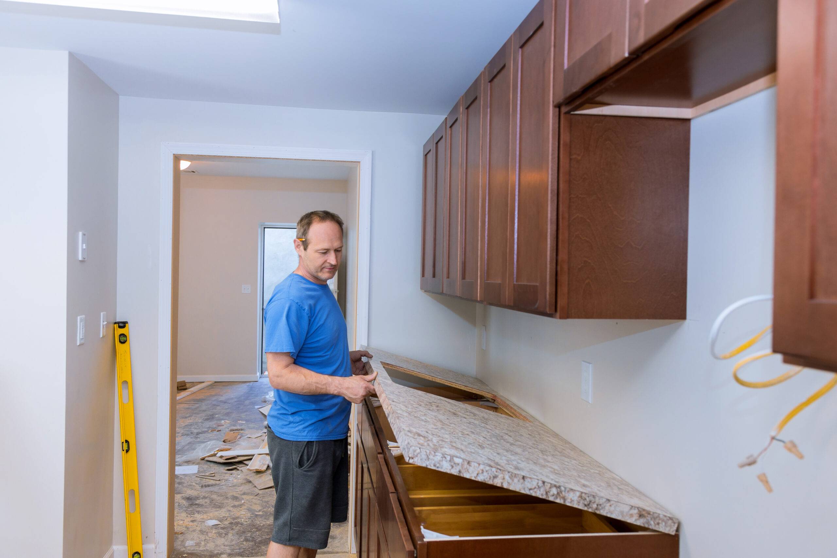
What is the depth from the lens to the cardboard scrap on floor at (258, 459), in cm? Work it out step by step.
Edges: (266, 438), (246, 469)
Physical size parallel to the image plane ≈ 28.5 cm
Size in pixels = √((266 - 246)² + (469 - 438)²) = 37 px
Focal length ≈ 540 px
Depth = focal length × physical size / size in pixels = 540 × 28.5 / 37 = 415.9 cm
